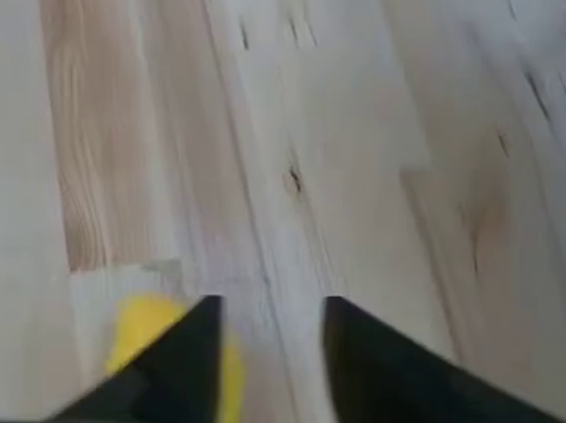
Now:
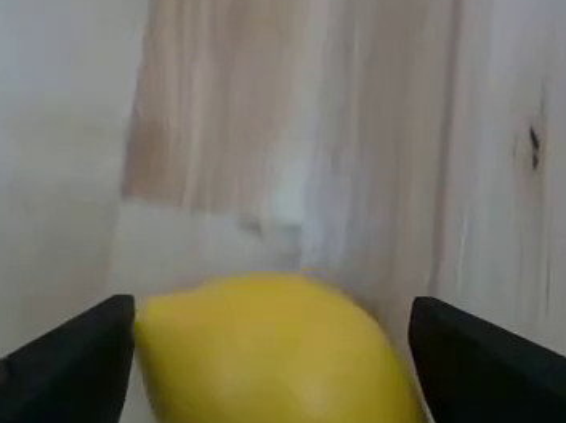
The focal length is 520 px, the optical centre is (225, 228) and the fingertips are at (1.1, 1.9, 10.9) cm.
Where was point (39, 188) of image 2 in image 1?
[19, 281]
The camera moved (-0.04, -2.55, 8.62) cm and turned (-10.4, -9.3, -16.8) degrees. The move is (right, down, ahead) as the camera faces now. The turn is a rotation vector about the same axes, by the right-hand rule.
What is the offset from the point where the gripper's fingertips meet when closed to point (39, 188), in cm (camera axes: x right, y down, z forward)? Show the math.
Same point in image 1: (19, 281)
Lens distortion: small
Without the rotation = (19, 281) rotated by (10.4, 9.3, 16.8) degrees = (117, 140)
Disparity in x = 117 - 39 = 78 px
Pixels from centre = 117 - 225 = -108 px
Depth = (focal length · move right - pixels from centre · move ahead) / disparity = (520 · (-0.04) - (-108) · 8.62) / 78 = (-20.8 - (-930.96)) / 78 = 910.16 / 78 = 11.7 cm
Right of the camera = (x - centre x) · depth / focal length = (39 - 225) · 11.7 / 520 = -4.2 cm
Down from the camera = (y - centre y) · depth / focal length = (188 - 228) · 11.7 / 520 = -0.9 cm
Offset = (right, down, depth) - fingertips = (-4.2, -0.9, 11.7) - (1.1, 1.9, 10.9) = (-5.3, -2.8, 0.8) cm
Is that point where the fingertips would close? no
